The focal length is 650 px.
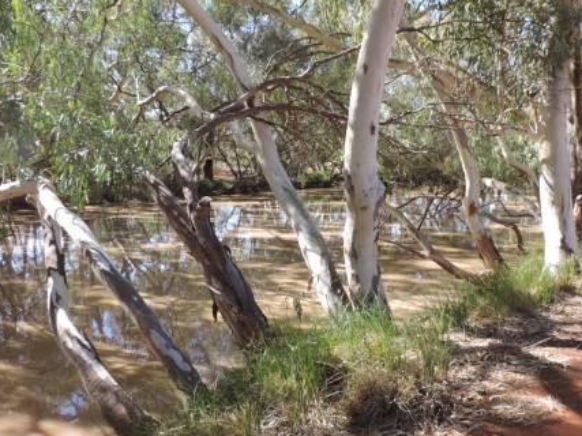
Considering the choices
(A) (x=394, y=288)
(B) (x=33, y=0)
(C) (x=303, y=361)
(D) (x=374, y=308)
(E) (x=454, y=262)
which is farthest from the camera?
(E) (x=454, y=262)

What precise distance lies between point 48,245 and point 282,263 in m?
6.41

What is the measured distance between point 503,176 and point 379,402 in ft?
39.5

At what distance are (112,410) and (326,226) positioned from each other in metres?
12.3

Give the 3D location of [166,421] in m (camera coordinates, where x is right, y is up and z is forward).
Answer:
(-0.66, -1.09, 3.53)

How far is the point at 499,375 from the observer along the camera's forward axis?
3804mm

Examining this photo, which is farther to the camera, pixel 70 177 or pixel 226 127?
pixel 226 127

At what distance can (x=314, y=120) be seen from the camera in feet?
23.7

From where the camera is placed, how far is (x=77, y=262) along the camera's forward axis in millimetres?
11231

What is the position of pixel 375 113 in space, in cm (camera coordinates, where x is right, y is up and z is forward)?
(62, 77, 477)

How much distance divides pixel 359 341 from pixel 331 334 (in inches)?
11.3

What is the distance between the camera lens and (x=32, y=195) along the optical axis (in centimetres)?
616

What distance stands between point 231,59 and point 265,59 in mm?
11164

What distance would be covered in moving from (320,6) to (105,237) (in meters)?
8.10

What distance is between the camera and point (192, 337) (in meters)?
7.12

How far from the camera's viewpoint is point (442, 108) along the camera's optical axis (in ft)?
28.0

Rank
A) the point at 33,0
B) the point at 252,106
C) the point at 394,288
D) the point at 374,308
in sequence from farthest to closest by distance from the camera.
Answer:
the point at 394,288, the point at 33,0, the point at 252,106, the point at 374,308

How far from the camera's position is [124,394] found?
3.96 metres

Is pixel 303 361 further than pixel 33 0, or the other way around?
pixel 33 0

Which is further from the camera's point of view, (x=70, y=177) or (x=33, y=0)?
(x=33, y=0)

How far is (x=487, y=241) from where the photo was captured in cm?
807

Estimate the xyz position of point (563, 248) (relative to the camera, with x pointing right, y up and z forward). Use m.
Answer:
(2.90, -0.33, 6.81)

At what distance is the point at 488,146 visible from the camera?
37.5 feet
